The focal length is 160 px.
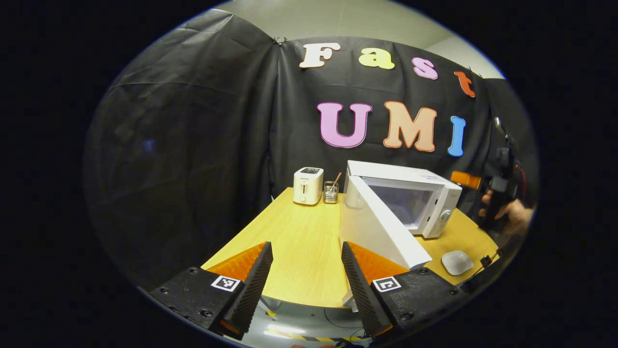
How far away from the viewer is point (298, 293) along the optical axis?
248 mm

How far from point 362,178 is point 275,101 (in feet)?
2.573

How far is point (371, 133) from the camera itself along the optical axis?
779mm

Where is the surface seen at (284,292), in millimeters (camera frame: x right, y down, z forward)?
(-53, 286, 249)

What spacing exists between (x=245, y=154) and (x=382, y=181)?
0.665 metres

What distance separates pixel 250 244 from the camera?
0.404 m

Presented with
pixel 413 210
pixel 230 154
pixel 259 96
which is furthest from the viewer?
pixel 259 96

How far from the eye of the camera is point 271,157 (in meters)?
0.953

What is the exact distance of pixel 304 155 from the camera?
0.925 metres

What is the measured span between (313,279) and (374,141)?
0.790 meters

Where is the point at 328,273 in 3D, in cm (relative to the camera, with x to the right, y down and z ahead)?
(4.9, 27.4, 31.9)

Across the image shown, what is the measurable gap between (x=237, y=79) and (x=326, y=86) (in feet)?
1.670

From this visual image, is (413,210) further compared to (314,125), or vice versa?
(314,125)

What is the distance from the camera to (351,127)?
0.809 meters

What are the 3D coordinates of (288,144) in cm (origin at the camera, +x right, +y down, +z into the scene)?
(-12.0, -22.9, 91.9)

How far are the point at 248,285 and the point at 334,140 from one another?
0.873 m

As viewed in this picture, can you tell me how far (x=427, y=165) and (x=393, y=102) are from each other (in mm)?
468

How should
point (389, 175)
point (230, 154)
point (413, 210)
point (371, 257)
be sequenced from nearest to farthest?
point (371, 257) < point (389, 175) < point (413, 210) < point (230, 154)

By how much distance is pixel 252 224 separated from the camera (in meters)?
0.515

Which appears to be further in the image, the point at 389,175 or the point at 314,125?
the point at 314,125

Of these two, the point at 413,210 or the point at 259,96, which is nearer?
the point at 413,210

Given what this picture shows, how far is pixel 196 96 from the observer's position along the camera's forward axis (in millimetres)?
380

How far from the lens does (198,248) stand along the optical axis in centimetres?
45.4
